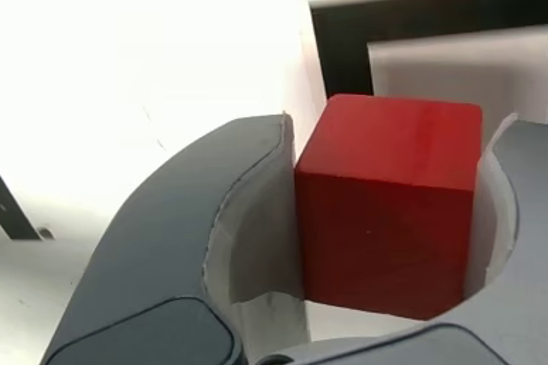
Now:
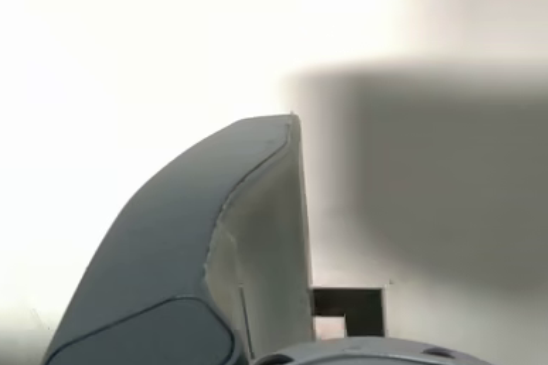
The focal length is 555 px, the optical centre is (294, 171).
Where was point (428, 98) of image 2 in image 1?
out of view
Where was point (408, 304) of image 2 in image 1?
out of view
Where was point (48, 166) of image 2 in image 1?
out of view
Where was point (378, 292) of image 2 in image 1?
out of view
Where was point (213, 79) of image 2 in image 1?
out of view
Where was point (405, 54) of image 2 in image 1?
out of view
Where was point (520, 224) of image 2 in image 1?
out of view
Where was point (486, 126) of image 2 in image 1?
out of view
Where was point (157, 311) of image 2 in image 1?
on the gripper
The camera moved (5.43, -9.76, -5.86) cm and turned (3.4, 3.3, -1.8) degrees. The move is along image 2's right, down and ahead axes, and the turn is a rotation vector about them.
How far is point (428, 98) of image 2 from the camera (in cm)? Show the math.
Same point in image 1: out of view, so can't triangulate
Depth by eye ≈ 18.0 cm
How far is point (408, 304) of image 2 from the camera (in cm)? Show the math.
Same point in image 1: out of view, so can't triangulate
Depth by eye ≈ 23.2 cm
